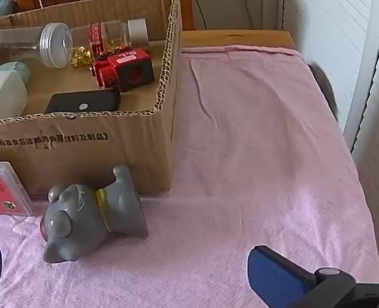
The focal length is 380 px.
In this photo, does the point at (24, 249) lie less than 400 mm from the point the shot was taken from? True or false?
true

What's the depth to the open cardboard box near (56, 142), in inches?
9.8 in

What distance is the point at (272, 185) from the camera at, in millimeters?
293 mm

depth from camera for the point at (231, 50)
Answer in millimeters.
449 mm

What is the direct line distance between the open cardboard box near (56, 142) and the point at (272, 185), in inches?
6.4 in

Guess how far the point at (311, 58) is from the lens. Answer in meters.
1.060 m

